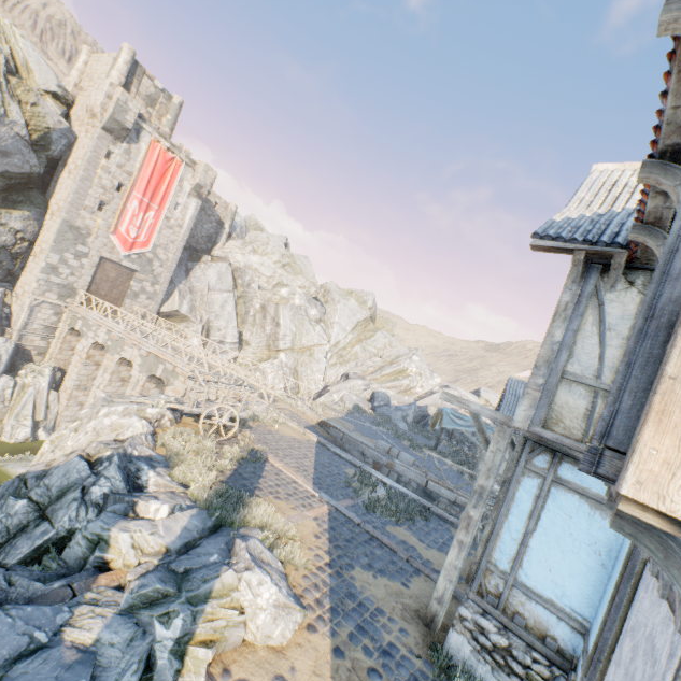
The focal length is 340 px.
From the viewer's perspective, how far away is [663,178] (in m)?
3.27

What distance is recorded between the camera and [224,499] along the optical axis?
6.97m

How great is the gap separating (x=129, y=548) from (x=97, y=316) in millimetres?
23254

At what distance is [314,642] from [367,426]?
60.2ft

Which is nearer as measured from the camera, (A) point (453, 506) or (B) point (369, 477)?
(B) point (369, 477)

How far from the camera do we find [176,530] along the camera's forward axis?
580cm

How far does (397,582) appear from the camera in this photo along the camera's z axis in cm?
725

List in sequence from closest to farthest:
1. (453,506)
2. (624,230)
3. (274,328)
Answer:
(624,230) → (453,506) → (274,328)

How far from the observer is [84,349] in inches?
915

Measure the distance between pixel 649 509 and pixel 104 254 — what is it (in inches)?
1228

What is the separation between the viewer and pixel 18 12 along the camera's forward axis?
202ft

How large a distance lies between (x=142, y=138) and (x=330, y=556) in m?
29.8

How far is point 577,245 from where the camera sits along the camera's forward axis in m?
5.40

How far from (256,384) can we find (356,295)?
25439 millimetres

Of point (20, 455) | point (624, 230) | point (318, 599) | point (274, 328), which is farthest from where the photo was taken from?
point (274, 328)

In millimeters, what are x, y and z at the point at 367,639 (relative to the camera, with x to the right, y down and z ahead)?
(424, 4746, 5460)

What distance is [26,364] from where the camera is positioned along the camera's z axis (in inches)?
911

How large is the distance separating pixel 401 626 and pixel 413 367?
105 feet

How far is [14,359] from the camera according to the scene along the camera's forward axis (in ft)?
73.4

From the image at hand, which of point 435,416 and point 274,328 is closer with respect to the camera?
point 435,416

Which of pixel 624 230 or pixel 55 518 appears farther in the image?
pixel 55 518

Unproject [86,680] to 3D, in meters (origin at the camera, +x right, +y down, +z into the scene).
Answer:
(-2.41, 3.22, 3.25)

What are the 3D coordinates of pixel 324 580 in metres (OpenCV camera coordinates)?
(-0.31, 4.48, 6.43)
